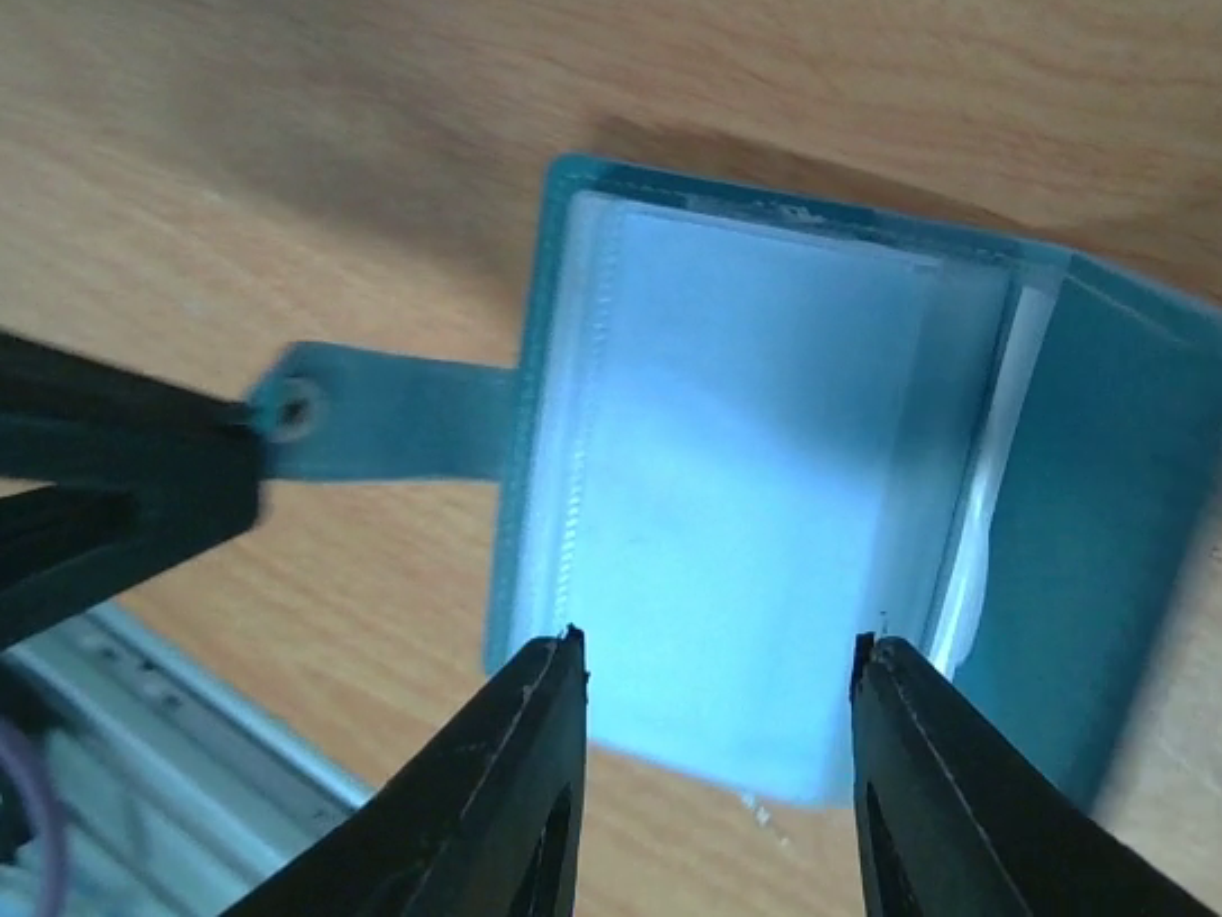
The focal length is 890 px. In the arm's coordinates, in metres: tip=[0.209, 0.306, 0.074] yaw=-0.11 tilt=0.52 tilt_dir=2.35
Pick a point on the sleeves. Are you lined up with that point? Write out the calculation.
Sleeves: pixel (755, 479)
Going straight down, the gripper lands at: (844, 549)
Error right in the picture: about -0.013 m
Error up in the picture: about 0.011 m
Picture right, in the arm's axes = (cos(yaw), sin(yaw)) = (cos(-0.11), sin(-0.11)) = (0.994, -0.110)
Picture up, in the arm's axes = (-sin(yaw), cos(yaw)) = (0.110, 0.994)
Move = error right * picture right + error up * picture up = -0.013 * (0.994, -0.110) + 0.011 * (0.110, 0.994) = (-0.012, 0.012) m
Goal = tip + move = (0.209, 0.306) + (-0.012, 0.012) = (0.197, 0.318) m
Distance to move = sqrt((-0.012)^2 + 0.012^2) = 0.017 m
Lined up (within 0.02 m)? 0.017 < 0.02, so yes
